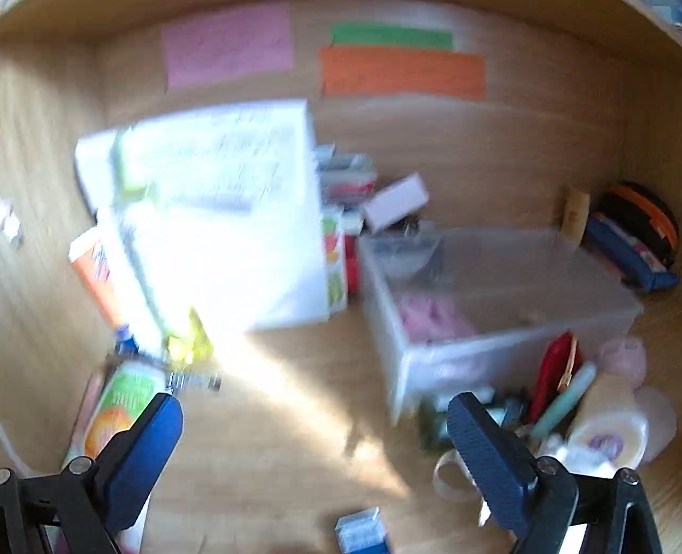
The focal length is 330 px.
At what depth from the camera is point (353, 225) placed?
0.32 meters

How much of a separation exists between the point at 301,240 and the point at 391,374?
14.1 cm

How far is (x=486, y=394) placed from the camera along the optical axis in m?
0.20

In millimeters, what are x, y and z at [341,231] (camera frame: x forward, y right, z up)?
(313, 0, 44)

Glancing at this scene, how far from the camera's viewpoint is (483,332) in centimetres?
30.4

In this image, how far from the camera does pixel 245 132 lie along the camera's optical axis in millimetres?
199

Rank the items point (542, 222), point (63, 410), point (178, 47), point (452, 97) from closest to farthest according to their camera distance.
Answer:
point (63, 410) < point (178, 47) < point (452, 97) < point (542, 222)

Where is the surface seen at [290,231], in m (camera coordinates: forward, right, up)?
(0.284, -0.044, 0.040)

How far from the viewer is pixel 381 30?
0.986ft

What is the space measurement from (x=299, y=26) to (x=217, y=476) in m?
0.44

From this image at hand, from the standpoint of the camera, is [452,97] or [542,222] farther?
[542,222]

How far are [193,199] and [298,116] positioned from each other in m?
0.10

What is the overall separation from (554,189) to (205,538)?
60.3cm

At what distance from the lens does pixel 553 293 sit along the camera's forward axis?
1.140 feet

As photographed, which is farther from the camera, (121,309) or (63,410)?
(121,309)

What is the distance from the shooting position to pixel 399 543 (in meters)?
0.15

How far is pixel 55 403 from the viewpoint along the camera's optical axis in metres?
0.18

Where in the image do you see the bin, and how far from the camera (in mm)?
(503, 343), 194 mm
